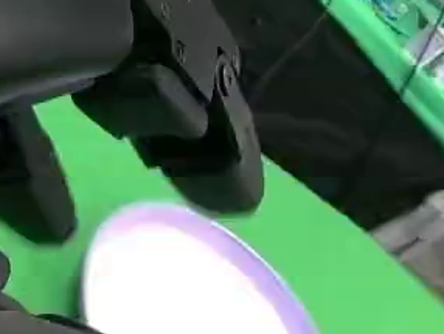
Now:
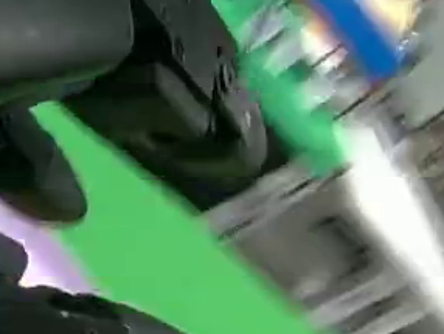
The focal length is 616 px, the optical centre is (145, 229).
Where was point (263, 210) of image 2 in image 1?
[432, 229]
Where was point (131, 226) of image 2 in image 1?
[321, 246]
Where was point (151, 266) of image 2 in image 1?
[343, 285]
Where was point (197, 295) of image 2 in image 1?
[388, 314]
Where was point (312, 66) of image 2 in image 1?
out of view
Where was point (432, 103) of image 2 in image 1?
out of view
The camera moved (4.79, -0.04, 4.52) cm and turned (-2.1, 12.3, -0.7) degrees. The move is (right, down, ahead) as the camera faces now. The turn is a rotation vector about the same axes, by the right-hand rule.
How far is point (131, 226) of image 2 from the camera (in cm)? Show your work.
In image 1: (321, 246)
Lens distortion: small
Corrected for the turn = (321, 246) rotated by (2.1, -12.3, 0.7) degrees = (184, 224)
Shift in x = 184 - 131 = 53 px
Pixels from centre = 184 - 145 = 39 px
Depth = (focal length * move right - pixels from centre * move ahead) / shift = (616 * 4.79 - 39 * 4.52) / 53 = (2950.64 - 176.28) / 53 = 2774.36 / 53 = 52.3 cm
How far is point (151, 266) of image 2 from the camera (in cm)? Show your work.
In image 1: (343, 285)
Lens distortion: small
Corrected for the turn = (343, 285) rotated by (2.1, -12.3, 0.7) degrees = (204, 262)
Shift in x = 204 - 151 = 53 px
Pixels from centre = 204 - 145 = 59 px
Depth = (focal length * move right - pixels from centre * move ahead) / shift = (616 * 4.79 - 59 * 4.52) / 53 = (2950.64 - 266.68) / 53 = 2683.96 / 53 = 50.6 cm
